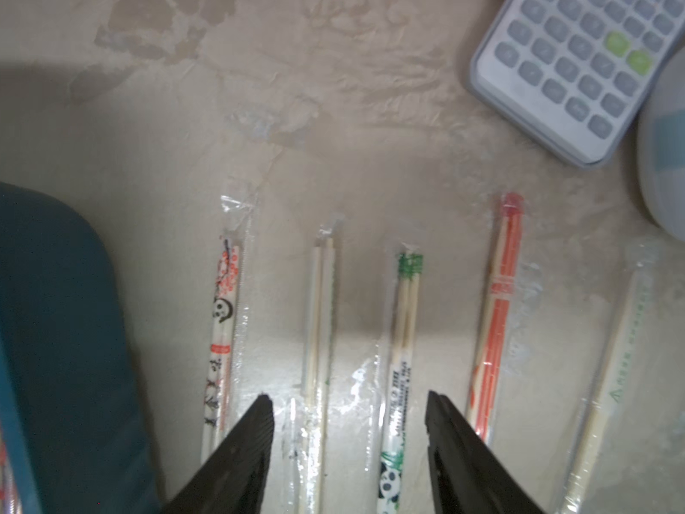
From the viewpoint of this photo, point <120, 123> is 14.6 centimetres away.
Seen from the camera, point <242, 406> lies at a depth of 15.3 centimetres.
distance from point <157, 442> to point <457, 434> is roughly 15.4 centimetres
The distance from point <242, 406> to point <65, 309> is 8.5 centimetres.
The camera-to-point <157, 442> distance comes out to 15.3 centimetres.
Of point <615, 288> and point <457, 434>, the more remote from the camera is point <615, 288>.
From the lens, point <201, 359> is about 15.2 centimetres away.
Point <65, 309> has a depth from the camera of 11.3 centimetres.
